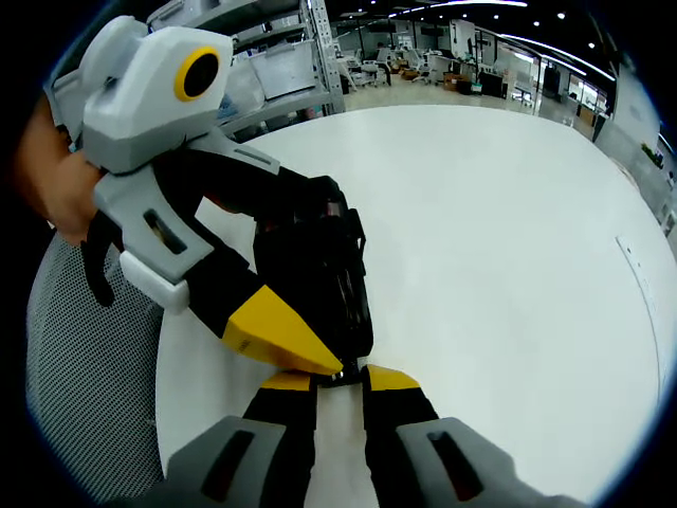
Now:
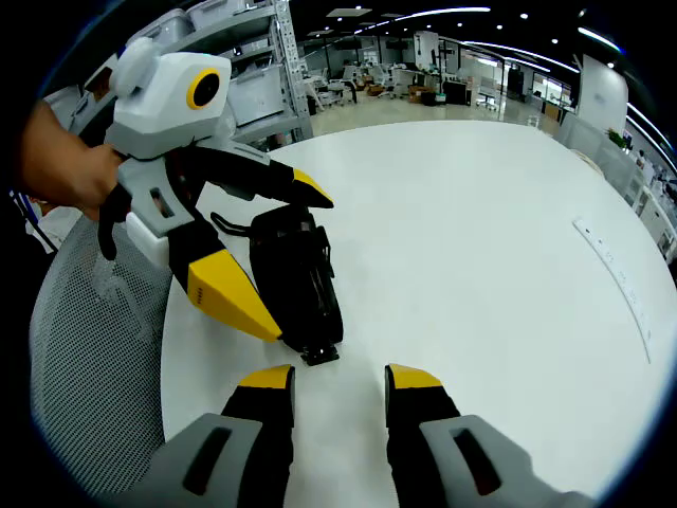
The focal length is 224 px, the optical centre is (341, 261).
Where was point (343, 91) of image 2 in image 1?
[377, 73]
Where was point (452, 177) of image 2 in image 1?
[497, 169]
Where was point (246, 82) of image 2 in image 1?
[276, 55]
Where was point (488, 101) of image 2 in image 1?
[523, 96]
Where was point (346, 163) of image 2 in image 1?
[381, 141]
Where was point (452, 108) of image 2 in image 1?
[487, 99]
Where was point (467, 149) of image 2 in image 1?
[510, 141]
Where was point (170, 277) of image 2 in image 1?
hidden
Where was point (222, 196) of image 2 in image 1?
hidden
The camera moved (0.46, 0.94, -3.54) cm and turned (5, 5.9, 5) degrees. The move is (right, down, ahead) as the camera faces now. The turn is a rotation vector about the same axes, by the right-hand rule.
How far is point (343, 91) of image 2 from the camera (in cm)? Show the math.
In image 1: (377, 73)
Lens distortion: too large to triangulate
Depth by eye ≈ 354.9 cm
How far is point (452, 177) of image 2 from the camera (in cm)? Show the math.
In image 1: (497, 169)
Lens distortion: too large to triangulate
Depth by eye ≈ 28.9 cm
